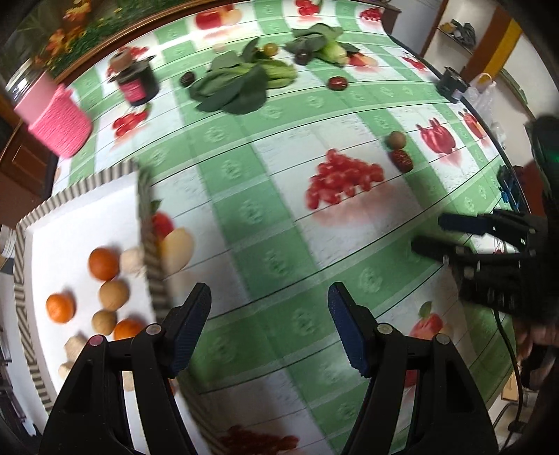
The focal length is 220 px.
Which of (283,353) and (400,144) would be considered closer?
(283,353)

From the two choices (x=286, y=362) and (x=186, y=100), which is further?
(x=186, y=100)

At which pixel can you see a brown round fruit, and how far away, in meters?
[396, 140], 0.190 meters

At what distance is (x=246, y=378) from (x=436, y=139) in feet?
1.189

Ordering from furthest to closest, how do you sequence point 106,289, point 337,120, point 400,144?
point 337,120
point 400,144
point 106,289

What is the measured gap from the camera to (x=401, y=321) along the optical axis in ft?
0.503

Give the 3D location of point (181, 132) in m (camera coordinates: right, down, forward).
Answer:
(-0.099, -0.110, 0.212)

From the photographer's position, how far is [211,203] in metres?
0.186

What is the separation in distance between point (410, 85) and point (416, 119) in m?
0.106

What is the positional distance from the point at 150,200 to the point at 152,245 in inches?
2.09

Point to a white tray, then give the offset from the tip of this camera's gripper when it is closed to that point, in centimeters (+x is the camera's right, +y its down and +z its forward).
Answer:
[87, 182], offset (-18.2, -8.2, 2.5)

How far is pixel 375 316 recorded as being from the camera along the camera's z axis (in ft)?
0.513

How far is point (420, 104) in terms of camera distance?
0.240 m

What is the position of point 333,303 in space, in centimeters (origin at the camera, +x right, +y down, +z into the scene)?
(3.4, 3.9, 10.6)

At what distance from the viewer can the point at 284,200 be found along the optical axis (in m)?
0.187

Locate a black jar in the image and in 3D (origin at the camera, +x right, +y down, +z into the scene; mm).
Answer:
[136,82], at (-178, -197, 198)

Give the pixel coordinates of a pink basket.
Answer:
[58, 119]

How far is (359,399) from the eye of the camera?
133 millimetres

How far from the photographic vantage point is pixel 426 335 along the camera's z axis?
146 millimetres

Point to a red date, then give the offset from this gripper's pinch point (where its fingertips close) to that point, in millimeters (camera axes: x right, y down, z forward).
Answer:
(402,159), offset (140, -108, 56)

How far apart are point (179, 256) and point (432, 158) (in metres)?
0.310

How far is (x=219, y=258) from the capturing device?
172 mm
